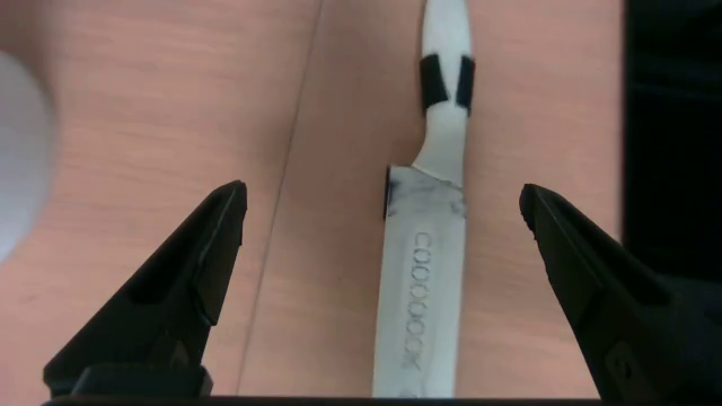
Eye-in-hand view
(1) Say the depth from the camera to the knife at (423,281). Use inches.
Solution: Looks like 7.6 in.
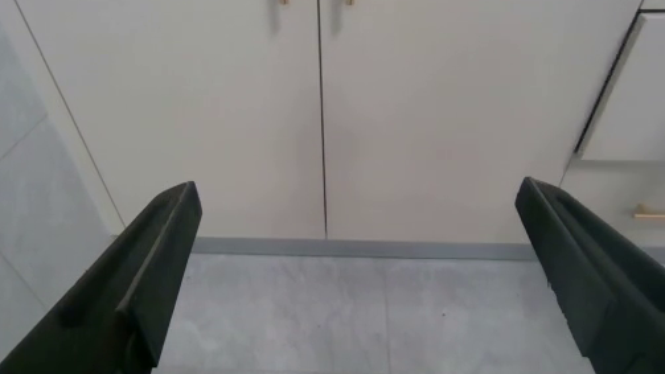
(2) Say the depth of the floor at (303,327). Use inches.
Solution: Looks like 33.2 in.
